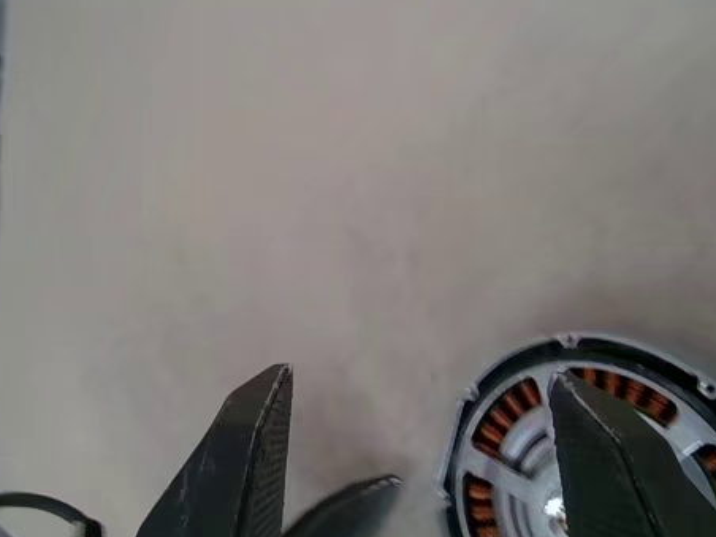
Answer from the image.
- Which of these two is further from the camera: point (594, 366), point (572, 491)? Answer in a sentence.
- I think point (594, 366).
- Do you think point (678, 254) or point (618, 411) is closer to the camera? Answer in a sentence.
- Pretty sure it's point (618, 411).
- What's the camera depth reading for point (493, 428)? Answer in mm. Tell me briefly.
- Close to 181 mm.
- Which has the larger depth value, point (612, 488) or point (352, 344)? Answer in a sentence.
- I think point (352, 344).
- distance from point (618, 411) to point (612, 488)? Answer in mm. Tell me briefly.
- Around 14 mm, point to point.
